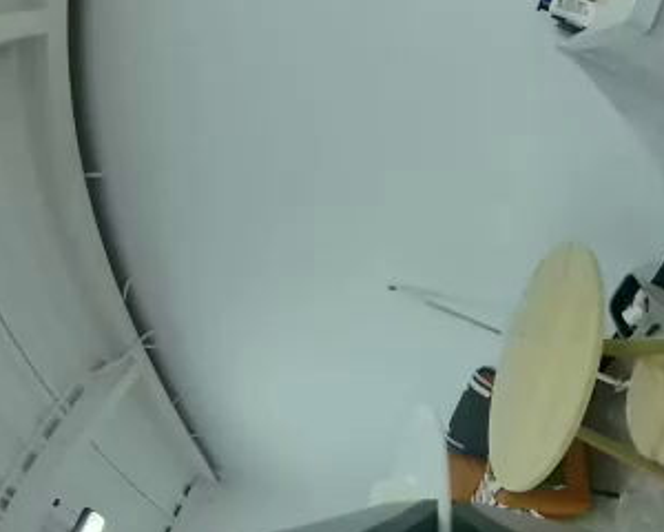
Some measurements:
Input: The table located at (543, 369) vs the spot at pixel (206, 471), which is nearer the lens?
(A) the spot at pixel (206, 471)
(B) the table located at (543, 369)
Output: B
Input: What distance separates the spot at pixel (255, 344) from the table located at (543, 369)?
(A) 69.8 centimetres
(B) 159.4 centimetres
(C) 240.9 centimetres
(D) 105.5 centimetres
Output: B
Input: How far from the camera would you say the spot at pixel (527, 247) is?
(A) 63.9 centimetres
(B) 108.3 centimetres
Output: B
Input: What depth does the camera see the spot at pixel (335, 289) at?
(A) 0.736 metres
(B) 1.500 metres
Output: B
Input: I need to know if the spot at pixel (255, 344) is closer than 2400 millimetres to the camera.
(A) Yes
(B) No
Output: A
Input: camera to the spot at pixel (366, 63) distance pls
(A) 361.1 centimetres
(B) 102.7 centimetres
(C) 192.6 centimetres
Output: B
